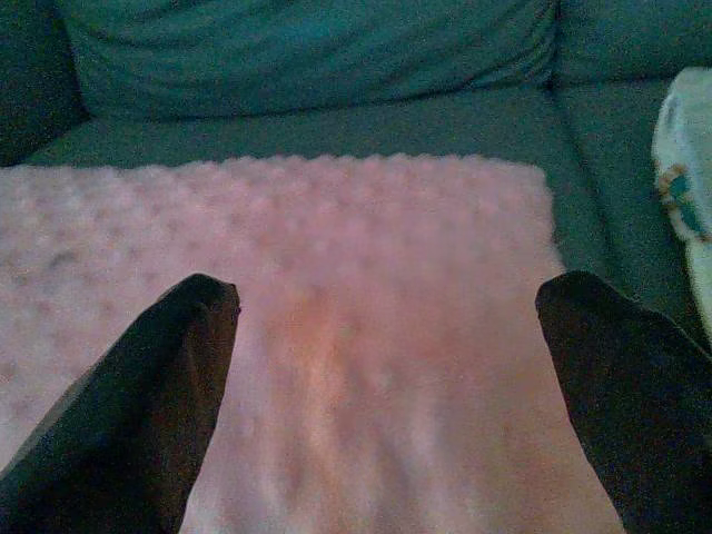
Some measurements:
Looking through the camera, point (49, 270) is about 18cm away.
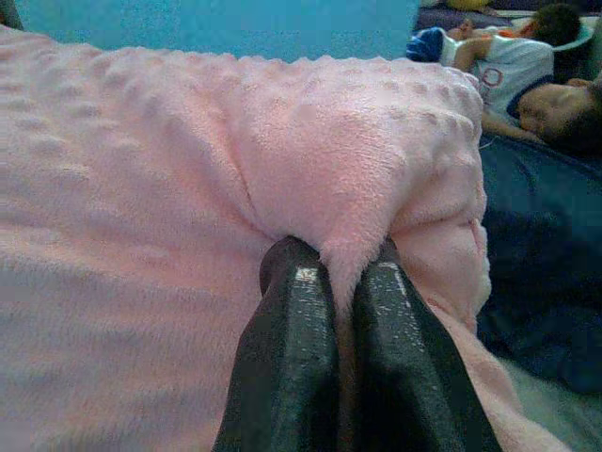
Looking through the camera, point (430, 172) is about 11cm away.
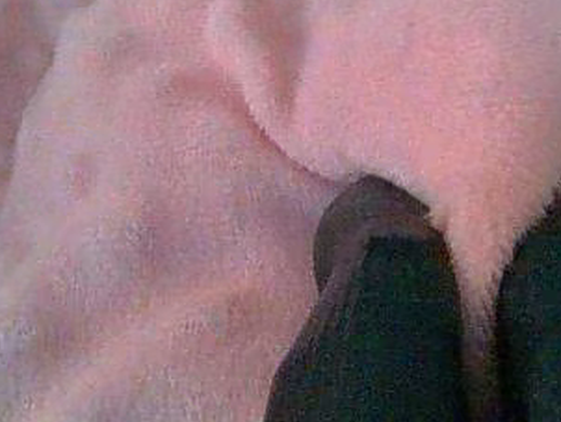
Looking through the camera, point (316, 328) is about 7cm away.
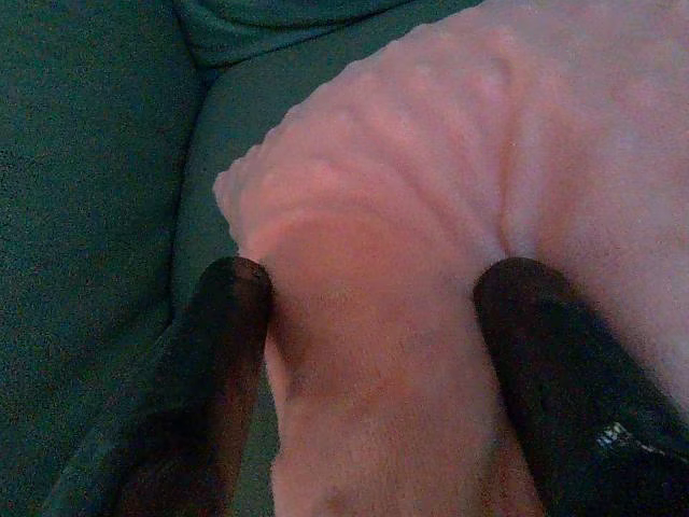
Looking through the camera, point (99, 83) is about 25cm away.
